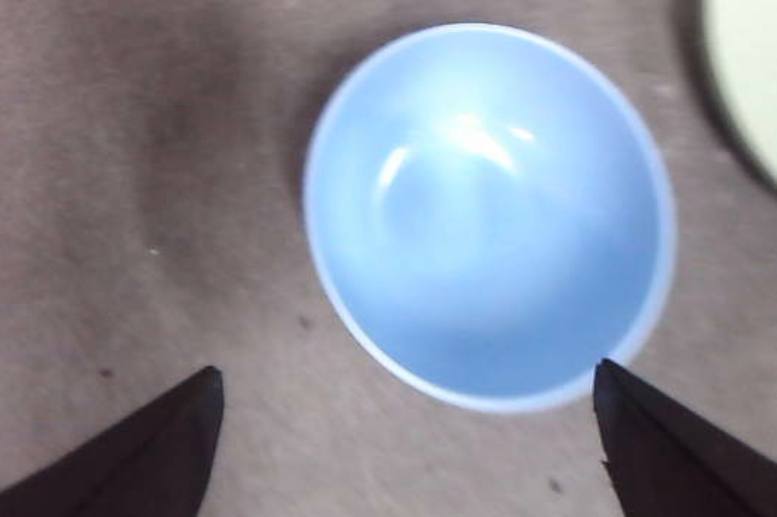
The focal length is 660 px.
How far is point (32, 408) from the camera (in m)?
0.237
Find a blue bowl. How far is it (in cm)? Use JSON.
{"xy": [490, 200], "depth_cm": 28.0}
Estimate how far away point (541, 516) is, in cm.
27.5
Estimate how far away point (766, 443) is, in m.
0.305
